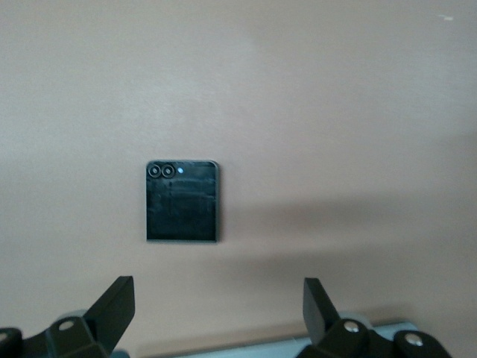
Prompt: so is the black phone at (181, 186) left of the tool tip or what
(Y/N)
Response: Y

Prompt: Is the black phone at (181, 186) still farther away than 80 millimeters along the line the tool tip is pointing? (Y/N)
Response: Y

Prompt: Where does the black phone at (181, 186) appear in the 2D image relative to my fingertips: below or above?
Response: above

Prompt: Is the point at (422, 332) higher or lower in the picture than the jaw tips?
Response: lower

